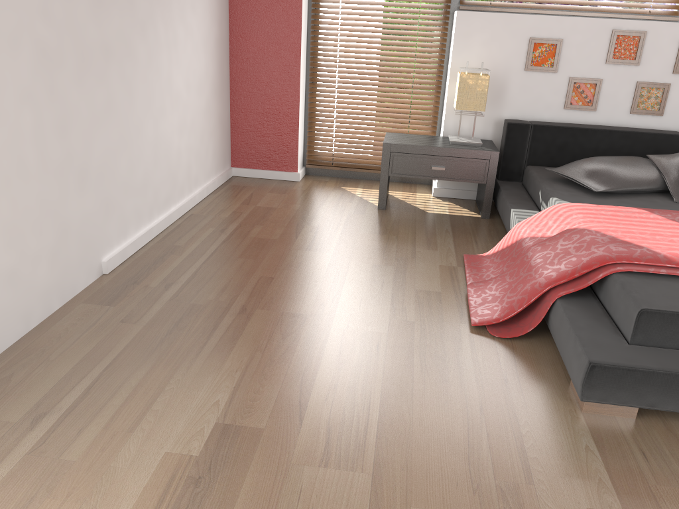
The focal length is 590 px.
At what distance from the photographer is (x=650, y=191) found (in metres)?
3.20

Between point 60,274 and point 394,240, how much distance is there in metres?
1.68

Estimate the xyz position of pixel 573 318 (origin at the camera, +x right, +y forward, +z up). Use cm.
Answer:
(80, 201, -22)

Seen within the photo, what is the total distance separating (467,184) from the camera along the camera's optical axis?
4053 millimetres

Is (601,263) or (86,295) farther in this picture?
(86,295)

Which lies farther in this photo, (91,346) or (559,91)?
(559,91)

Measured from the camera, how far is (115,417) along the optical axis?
168cm

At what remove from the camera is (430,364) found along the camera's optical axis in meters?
2.03

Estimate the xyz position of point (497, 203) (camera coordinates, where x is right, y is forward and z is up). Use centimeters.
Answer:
(98, 365, 32)

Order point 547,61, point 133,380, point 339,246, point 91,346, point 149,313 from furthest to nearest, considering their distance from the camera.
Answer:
point 547,61 > point 339,246 > point 149,313 > point 91,346 > point 133,380

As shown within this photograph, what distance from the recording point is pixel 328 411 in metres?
1.76

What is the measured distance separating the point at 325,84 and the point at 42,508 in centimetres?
343

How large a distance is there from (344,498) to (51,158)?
1581 mm

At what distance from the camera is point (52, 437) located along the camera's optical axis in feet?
5.21

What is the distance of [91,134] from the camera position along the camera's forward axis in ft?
7.83

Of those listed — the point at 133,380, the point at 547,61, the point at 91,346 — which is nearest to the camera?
the point at 133,380

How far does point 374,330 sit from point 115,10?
1725mm

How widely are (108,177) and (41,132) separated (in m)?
0.51

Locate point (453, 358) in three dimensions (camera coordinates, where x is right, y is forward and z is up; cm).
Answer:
(40, 208, -37)

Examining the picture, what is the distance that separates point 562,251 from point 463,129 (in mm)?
1784

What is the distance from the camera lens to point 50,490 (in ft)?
4.64

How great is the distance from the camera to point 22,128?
77.2 inches

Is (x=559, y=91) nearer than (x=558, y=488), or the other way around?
(x=558, y=488)
